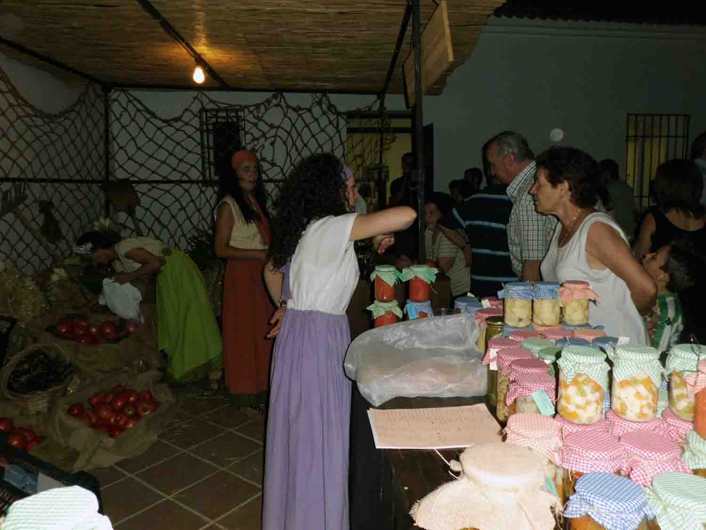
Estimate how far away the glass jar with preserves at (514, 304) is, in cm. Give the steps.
Edges: (517, 281), (516, 327)
Physical size ≈ 13.3 cm
Size in pixels = √((517 − 516)² + (327 − 281)²) = 46 px
Focal length ≈ 530 px
Distance = focal length × physical size / size in pixels = 530 × 13.3 / 46 = 153.2 cm
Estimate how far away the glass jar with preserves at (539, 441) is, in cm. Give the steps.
Edges: (504, 427), (562, 486)
Physical size ≈ 14.9 cm
Size in pixels = √((562 − 504)² + (486 − 427)²) = 83 px
Distance = focal length × physical size / size in pixels = 530 × 14.9 / 83 = 95.1 cm
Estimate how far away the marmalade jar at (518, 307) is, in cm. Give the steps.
Edges: (516, 281), (516, 327)
Physical size ≈ 13.2 cm
Size in pixels = 327 − 281 = 46 px
Distance = focal length × physical size / size in pixels = 530 × 13.2 / 46 = 152.1 cm
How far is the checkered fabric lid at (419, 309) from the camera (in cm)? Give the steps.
Edges: (404, 309), (432, 309)
Physical size ≈ 10.7 cm
Size in pixels = 432 − 404 = 28 px
Distance = focal length × physical size / size in pixels = 530 × 10.7 / 28 = 202.5 cm
